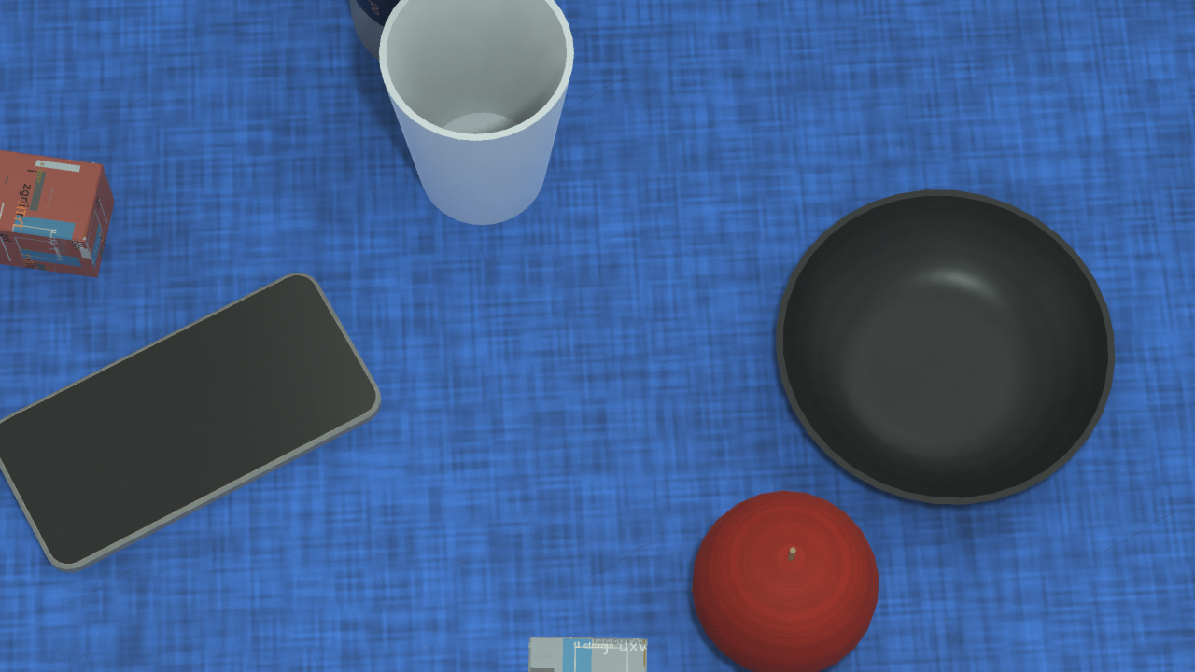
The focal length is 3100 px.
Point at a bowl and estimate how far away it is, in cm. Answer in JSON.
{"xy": [945, 346], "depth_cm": 138.0}
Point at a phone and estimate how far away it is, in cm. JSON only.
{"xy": [185, 421], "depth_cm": 135.8}
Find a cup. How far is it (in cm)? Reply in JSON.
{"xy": [478, 92], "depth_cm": 140.5}
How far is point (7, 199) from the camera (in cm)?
136.0
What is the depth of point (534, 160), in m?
1.346
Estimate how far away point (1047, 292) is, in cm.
137.7
